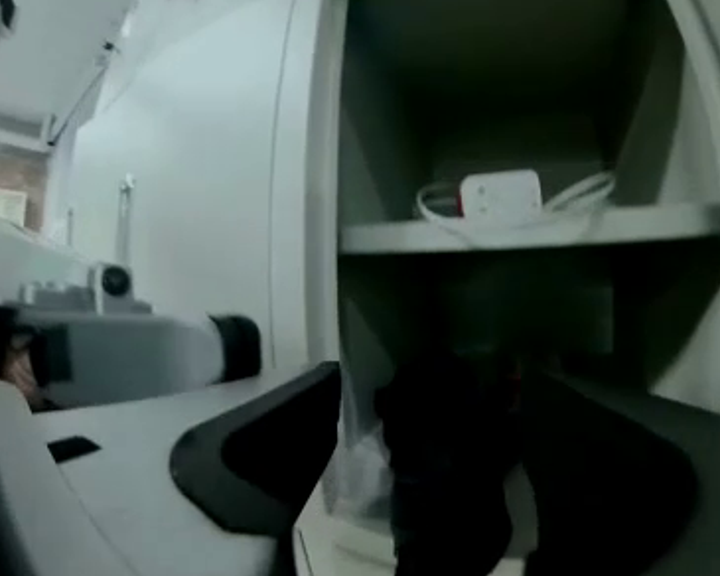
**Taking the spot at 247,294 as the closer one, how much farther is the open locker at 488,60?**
0.056 m.

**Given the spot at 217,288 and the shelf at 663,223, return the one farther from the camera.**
The spot at 217,288.

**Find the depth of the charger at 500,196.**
Close to 0.177 m.

